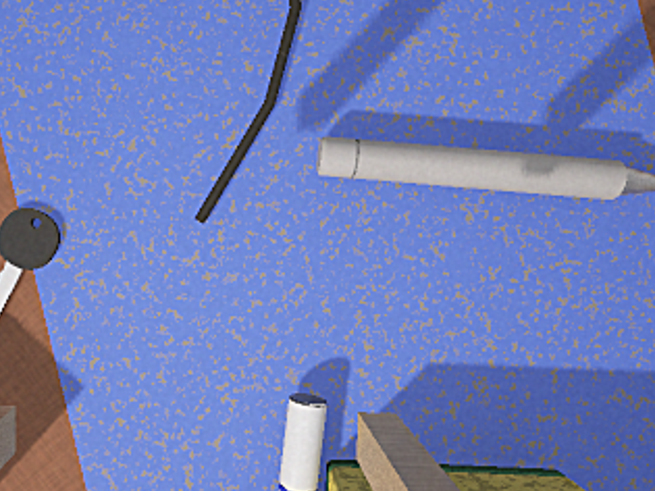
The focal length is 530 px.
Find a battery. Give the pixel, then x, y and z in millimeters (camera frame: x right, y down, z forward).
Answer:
[300,464], at (-12, 80, 197)

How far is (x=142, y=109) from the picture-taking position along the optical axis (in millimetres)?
200

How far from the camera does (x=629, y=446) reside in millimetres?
233

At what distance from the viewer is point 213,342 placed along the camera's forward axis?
20.5cm

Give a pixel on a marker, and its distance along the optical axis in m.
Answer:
(485, 169), 0.207 m

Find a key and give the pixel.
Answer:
(19,254)

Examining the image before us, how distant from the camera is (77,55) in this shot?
195 millimetres

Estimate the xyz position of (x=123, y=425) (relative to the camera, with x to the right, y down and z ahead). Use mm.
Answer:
(-82, 72, 200)

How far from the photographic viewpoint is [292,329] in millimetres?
211

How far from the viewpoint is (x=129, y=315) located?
200mm

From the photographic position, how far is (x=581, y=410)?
0.753ft

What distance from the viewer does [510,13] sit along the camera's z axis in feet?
0.734
